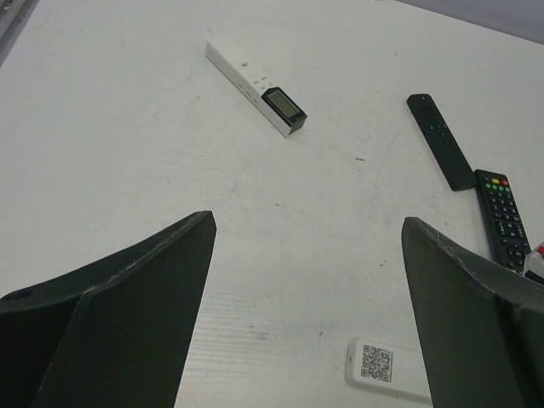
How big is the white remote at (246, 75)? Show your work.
True size ≈ 14.7 cm
Edges: (213, 41), (298, 128)
Size in pixels = √((298 − 213)² + (128 − 41)²) = 122 px
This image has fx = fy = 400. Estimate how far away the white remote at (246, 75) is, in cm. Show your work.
Depth = focal length × true size ÷ size in pixels = 400 × 14.7 ÷ 122 = 48.2 cm
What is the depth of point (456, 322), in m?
0.091
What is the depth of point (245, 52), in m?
0.509
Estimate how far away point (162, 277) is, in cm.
10.3
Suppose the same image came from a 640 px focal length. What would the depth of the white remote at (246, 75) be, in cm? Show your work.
Depth = focal length × true size ÷ size in pixels = 640 × 14.7 ÷ 122 = 77.1 cm
